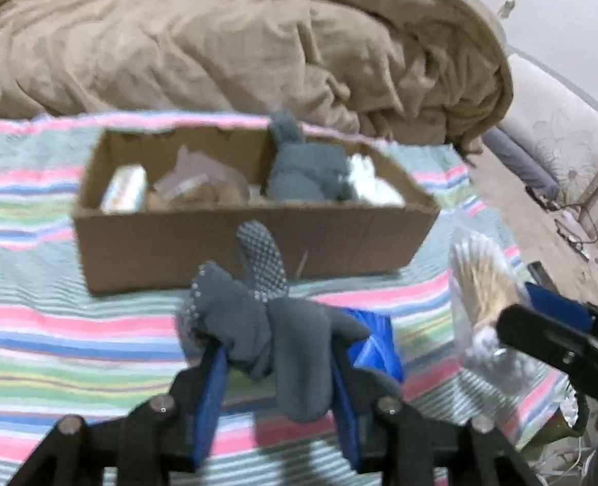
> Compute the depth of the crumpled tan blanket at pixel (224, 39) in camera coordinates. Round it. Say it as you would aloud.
Thirty-four centimetres
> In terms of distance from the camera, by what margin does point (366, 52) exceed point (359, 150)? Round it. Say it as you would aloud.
Ten centimetres
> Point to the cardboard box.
(207, 239)
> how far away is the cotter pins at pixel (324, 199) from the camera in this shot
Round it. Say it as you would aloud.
No cotter pins visible
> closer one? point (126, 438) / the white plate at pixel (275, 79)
White plate not found
